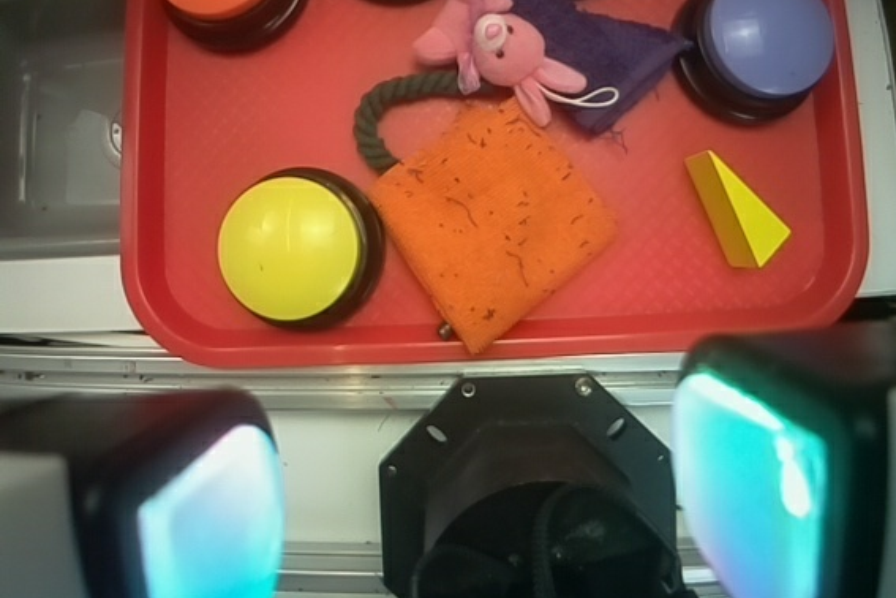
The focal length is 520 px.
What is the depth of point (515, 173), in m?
0.271
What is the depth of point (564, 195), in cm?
27.8
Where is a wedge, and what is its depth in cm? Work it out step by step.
Pixel: (735, 208)
Endpoints: (686, 170), (770, 257)
Span in pixels = √((770 − 686)² + (257 − 170)²) = 121 px
True span ≈ 6.5 cm
Distance = focal length × true span / span in pixels = 520 × 6.5 / 121 = 27.9 cm
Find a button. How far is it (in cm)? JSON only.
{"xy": [294, 247], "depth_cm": 25.6}
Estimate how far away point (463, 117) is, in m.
0.279
